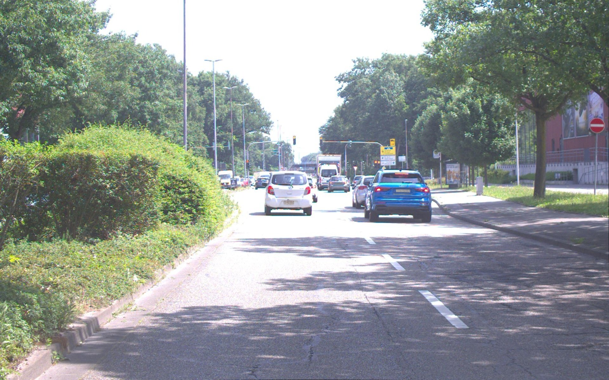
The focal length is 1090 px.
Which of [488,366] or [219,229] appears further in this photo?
[219,229]

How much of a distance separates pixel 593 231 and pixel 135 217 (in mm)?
10539

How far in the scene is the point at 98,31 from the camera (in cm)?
6878

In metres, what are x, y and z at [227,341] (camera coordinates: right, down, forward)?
(-0.65, 1.36, 9.54)

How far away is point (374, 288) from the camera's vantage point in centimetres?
1399

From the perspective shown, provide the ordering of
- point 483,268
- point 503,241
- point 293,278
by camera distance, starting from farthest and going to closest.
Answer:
point 503,241 → point 483,268 → point 293,278

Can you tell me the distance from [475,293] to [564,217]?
17326 mm

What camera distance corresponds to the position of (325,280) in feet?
48.6

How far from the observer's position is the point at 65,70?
192ft

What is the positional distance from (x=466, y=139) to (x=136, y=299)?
68715 mm

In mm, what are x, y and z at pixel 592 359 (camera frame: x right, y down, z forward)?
(2347, 1401, 8808)

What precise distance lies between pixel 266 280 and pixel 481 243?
8.65 meters

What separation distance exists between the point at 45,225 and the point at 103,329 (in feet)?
29.5

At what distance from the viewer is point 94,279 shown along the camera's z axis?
11.8 m

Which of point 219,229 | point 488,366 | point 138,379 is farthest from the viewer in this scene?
point 219,229

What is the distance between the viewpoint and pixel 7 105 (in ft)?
186

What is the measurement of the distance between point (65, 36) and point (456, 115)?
31.3 meters

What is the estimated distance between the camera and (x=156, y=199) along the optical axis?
731 inches

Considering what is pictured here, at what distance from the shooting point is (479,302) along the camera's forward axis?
12558 millimetres

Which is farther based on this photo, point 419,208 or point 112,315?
point 419,208

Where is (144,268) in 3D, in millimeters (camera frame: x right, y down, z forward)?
(-1996, 1035, 13695)

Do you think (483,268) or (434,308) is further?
(483,268)

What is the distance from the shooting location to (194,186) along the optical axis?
23293 mm
